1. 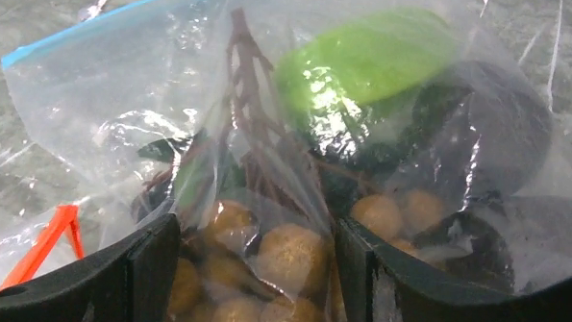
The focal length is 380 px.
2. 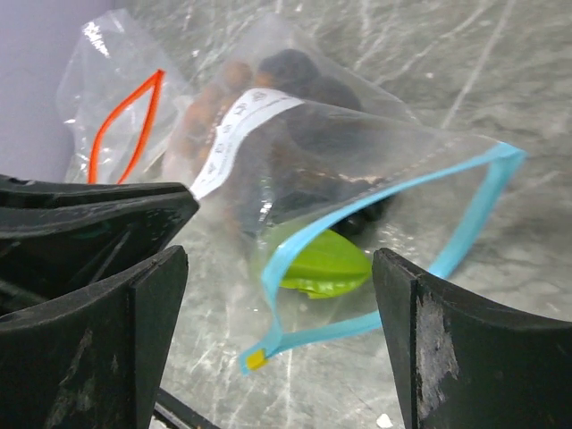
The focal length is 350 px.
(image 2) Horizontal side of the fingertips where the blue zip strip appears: right
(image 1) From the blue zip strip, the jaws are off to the right as seen in the photo.
